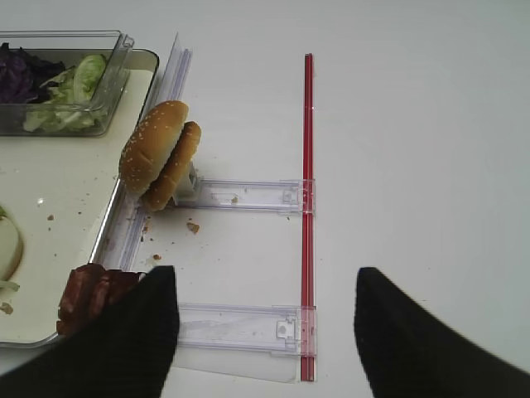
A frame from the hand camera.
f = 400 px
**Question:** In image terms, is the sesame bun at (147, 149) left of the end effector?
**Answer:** Yes.

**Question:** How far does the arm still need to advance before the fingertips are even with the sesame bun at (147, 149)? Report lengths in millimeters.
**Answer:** About 210 mm along the axis.

